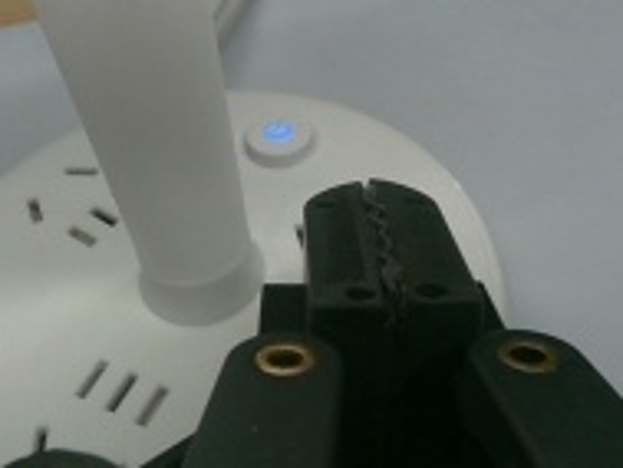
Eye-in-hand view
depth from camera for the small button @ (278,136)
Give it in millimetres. 161 mm.
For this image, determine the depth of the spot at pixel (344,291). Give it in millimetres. 83 mm.
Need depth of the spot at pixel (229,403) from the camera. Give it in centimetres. 6.7 cm.
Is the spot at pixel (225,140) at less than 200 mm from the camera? Yes.
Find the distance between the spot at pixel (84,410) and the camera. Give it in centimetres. 12.4 cm.
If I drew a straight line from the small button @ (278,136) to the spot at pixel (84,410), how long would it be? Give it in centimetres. 7.2 cm.
